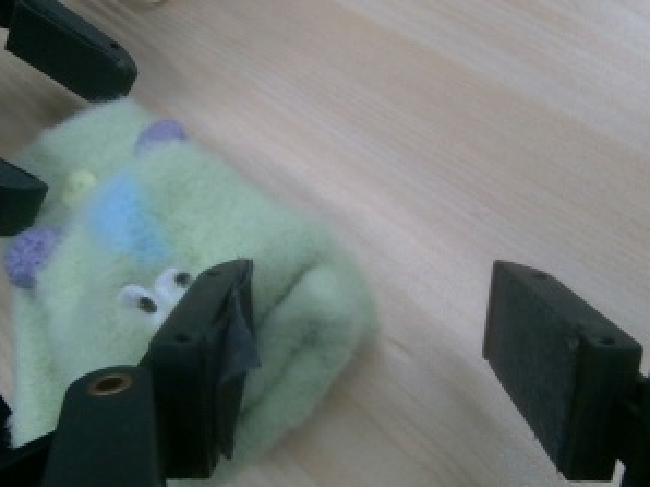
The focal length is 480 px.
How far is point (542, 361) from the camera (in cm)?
7.9
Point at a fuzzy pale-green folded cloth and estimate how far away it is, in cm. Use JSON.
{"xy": [193, 252], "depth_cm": 10.1}
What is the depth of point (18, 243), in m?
0.12
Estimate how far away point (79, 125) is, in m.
0.14
